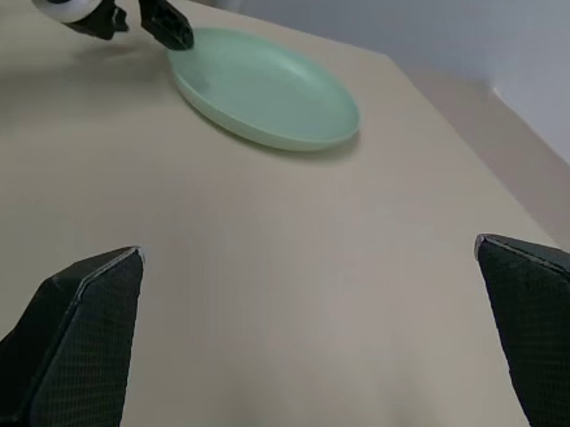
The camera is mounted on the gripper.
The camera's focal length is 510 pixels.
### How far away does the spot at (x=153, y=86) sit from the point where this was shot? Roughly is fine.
Looking through the camera, the spot at (x=153, y=86) is about 43 cm away.

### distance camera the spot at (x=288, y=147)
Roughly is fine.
Along the camera's viewing axis, the spot at (x=288, y=147) is 43 cm out.

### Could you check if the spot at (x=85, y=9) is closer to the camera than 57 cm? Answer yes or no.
yes

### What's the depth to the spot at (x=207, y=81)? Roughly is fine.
From the viewpoint of this photo, the spot at (x=207, y=81) is 46 cm away.

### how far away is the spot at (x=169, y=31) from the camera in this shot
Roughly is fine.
From the viewpoint of this photo, the spot at (x=169, y=31) is 43 cm away.

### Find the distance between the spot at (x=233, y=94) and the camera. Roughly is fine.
The spot at (x=233, y=94) has a depth from the camera of 46 cm.

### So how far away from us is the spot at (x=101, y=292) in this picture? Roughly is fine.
Judging by eye, the spot at (x=101, y=292) is 8 cm from the camera.

